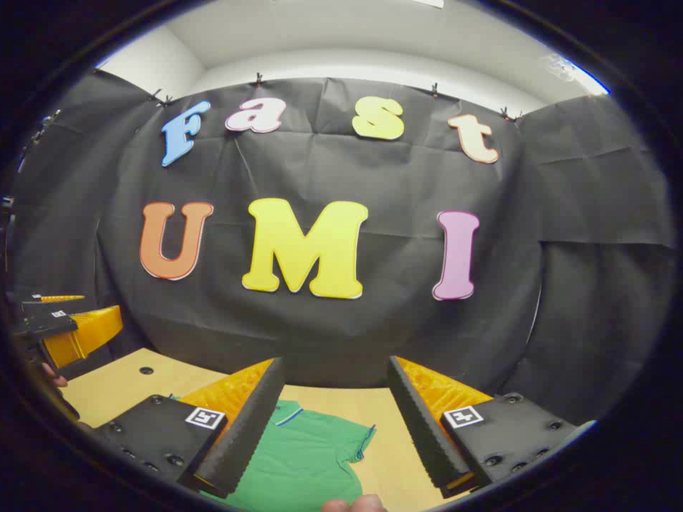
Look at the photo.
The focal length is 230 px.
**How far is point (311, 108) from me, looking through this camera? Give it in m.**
Somewhere near 0.783 meters.

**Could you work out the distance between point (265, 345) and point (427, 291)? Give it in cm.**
Straight line: 52.2 centimeters.

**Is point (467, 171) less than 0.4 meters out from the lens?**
No.

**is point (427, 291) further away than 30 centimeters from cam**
Yes.

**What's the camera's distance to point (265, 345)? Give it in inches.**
Roughly 24.5 inches from the viewpoint.

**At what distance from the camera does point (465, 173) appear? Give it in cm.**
It's roughly 75.4 centimeters from the lens.

